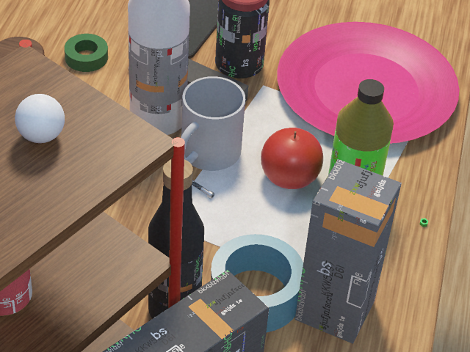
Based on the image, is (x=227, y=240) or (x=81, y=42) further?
(x=81, y=42)

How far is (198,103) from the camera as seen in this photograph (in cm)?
150.5

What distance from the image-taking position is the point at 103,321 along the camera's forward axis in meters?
1.099

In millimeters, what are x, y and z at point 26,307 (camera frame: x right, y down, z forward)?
(-198, 125, 1105)

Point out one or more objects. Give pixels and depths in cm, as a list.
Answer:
- mug (213, 133): 144.6 cm

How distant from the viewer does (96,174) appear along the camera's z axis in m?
1.000

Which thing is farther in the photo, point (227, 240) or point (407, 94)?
point (407, 94)

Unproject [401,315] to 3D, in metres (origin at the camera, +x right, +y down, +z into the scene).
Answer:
(0.193, 0.162, 1.351)

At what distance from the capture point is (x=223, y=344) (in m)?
1.048

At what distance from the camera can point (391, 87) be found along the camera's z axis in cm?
161.7

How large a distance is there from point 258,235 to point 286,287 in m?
0.080

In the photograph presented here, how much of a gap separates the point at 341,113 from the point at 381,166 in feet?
0.284

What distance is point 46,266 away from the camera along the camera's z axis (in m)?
1.141

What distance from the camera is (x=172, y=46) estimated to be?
4.691ft

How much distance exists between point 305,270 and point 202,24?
0.541 metres

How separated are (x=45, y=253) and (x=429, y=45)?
868mm

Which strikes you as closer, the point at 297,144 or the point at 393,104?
the point at 297,144

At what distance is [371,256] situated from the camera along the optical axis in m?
1.205
